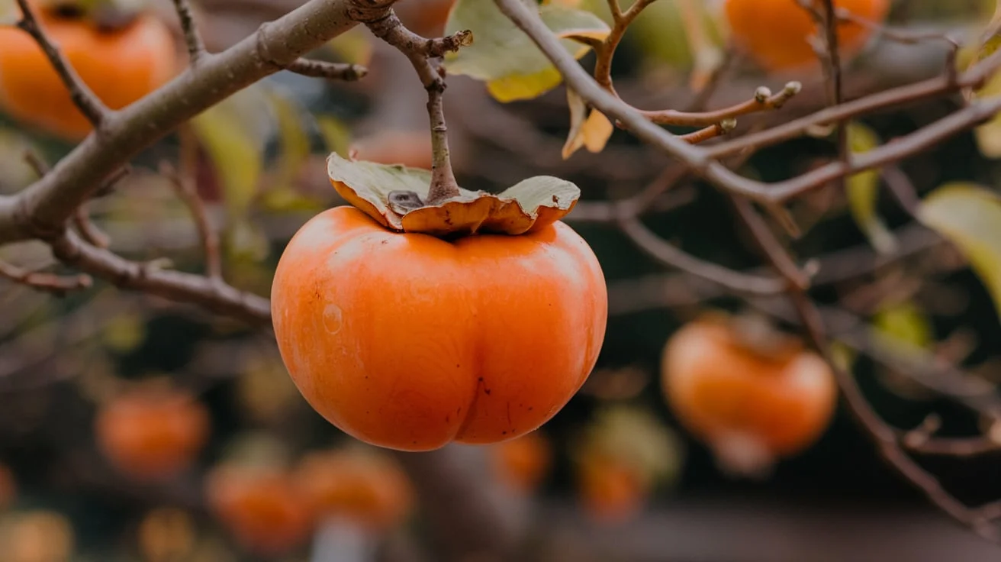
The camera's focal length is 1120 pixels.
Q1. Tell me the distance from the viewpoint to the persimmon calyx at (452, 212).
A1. 24.4 centimeters

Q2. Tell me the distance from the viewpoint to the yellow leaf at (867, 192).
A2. 42.7 centimeters

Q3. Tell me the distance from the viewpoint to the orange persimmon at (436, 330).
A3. 23.3 centimeters

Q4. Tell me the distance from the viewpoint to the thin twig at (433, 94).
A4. 23.7 centimeters

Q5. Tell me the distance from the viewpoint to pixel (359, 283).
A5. 23.2 centimeters

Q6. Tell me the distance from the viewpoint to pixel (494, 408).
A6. 24.9 centimeters

